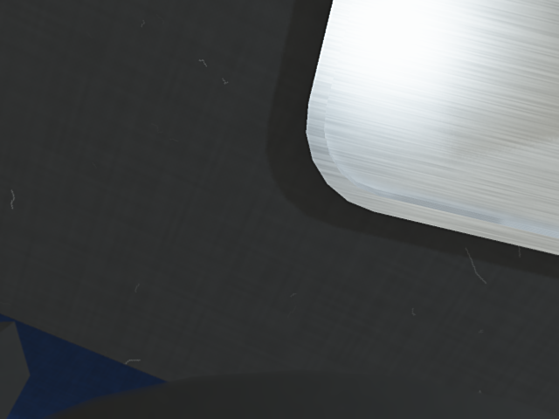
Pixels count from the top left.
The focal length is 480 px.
the surface at (x=493, y=154) vertical offset from gripper line, gripper frame:
Up by 0.7 cm
end effector to the surface at (x=19, y=306) axial:
11.0 cm
the surface at (x=493, y=154) axial distance ahead of gripper:
10.6 cm
